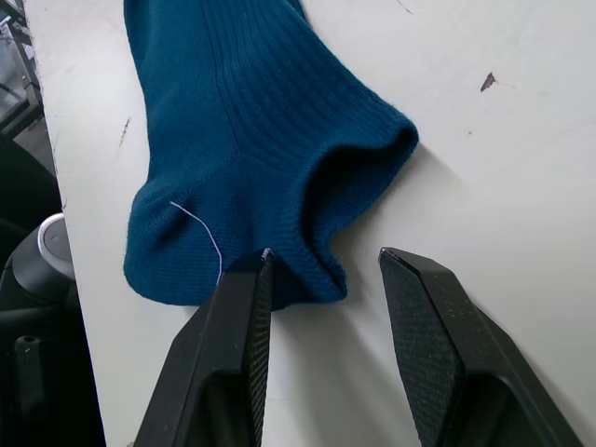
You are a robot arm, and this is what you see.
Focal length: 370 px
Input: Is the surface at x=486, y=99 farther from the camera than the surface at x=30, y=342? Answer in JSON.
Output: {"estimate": false}
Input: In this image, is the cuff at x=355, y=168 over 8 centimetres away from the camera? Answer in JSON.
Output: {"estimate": true}
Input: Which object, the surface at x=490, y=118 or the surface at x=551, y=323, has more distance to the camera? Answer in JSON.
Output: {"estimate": "surface at x=490, y=118"}
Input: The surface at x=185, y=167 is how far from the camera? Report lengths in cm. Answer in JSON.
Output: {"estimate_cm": 13.4}
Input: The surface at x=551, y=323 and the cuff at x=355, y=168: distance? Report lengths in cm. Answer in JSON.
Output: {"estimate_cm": 6.2}
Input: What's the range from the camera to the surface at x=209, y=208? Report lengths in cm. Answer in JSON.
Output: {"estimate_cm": 11.8}
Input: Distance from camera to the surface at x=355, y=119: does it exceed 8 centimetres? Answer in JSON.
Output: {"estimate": true}
